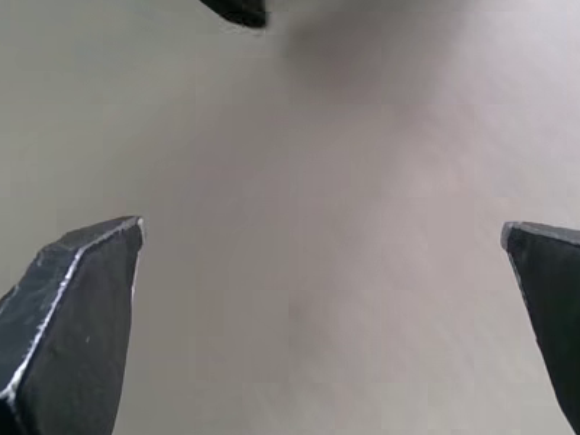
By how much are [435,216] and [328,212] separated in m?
0.027

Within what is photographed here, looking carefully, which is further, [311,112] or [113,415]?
[311,112]

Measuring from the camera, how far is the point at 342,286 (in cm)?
14.2

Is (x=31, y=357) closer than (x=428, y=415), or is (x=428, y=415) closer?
(x=31, y=357)

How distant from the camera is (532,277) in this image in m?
0.095

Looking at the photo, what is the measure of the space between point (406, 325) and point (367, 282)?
1.4cm

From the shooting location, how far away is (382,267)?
0.142 metres

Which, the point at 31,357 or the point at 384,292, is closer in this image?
the point at 31,357

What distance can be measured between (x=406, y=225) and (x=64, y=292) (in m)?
0.094

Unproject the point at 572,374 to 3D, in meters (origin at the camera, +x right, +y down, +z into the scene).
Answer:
(0.040, 0.022, 0.083)

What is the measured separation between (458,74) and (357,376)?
0.082 m

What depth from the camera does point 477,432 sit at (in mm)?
124

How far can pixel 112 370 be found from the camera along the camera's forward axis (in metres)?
0.079

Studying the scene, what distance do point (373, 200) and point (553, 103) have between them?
0.169 ft

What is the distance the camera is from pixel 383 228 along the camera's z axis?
0.144 meters

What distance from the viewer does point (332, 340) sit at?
13.9cm

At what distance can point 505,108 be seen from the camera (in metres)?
0.145

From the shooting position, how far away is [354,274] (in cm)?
14.3

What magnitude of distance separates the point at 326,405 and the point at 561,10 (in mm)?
117

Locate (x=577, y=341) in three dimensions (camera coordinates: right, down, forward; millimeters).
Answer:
(40, 17, 81)

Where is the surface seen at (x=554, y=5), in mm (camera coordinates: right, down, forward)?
(71, -57, 148)
